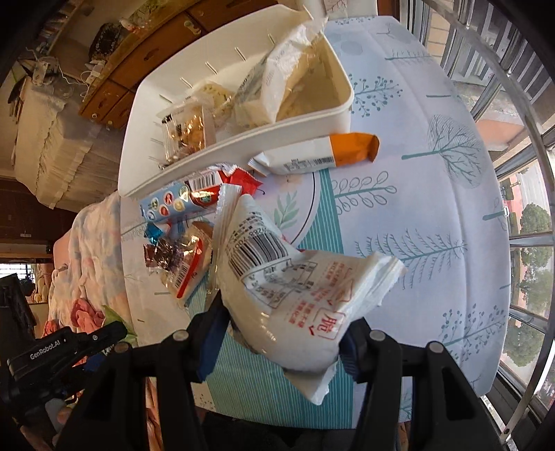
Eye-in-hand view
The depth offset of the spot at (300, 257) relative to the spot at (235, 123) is -13 centimeters.
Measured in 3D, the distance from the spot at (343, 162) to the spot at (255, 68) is 18 centimeters.
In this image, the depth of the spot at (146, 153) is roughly 28 centimeters.
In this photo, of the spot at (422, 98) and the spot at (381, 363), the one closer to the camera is the spot at (381, 363).
